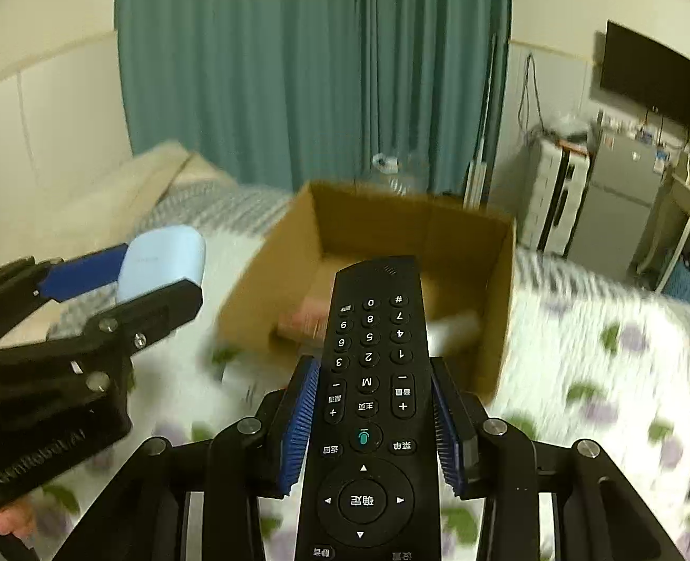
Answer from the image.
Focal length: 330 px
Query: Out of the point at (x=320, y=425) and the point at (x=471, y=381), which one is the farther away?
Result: The point at (x=471, y=381)
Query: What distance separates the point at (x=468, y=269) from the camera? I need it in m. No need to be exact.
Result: 0.35 metres
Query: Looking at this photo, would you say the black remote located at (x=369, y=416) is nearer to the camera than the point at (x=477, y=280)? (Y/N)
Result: Y
